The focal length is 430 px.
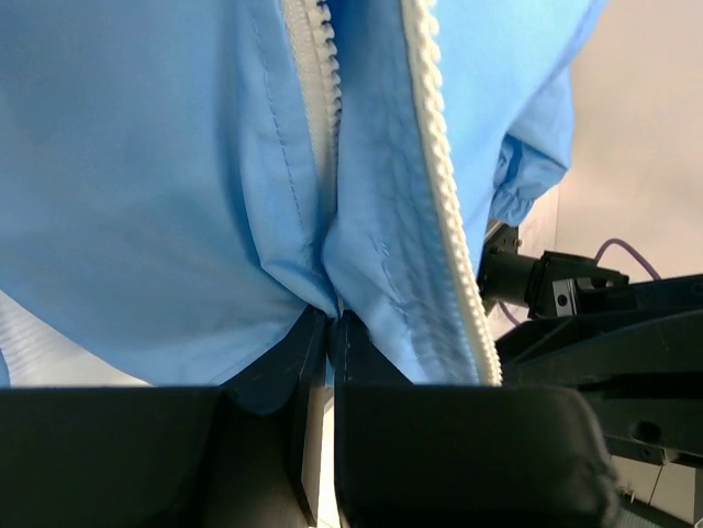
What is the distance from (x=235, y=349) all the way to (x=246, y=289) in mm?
29

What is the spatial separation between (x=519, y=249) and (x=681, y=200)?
0.798 ft

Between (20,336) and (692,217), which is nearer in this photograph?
(20,336)

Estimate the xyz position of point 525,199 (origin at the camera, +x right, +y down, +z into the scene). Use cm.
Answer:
(14.8, -5.8, 36.5)

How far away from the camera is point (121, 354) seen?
18.5cm

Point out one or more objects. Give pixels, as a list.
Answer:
- zipper teeth (445,199)
- fabric (165,165)

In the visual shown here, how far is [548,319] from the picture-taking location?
20.4 centimetres

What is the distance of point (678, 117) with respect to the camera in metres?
0.577

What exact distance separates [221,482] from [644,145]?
0.751m

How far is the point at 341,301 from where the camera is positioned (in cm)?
13.2

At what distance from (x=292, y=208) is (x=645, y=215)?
725 mm

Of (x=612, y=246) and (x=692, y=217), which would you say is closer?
(x=692, y=217)

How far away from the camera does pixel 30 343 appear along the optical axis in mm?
181

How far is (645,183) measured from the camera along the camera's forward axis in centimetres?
64.4

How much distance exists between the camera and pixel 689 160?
0.594m

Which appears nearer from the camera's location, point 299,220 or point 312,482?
point 312,482

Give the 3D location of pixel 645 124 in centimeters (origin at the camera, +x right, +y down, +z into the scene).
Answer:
(41.6, -20.3, 60.5)

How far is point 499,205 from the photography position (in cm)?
37.3
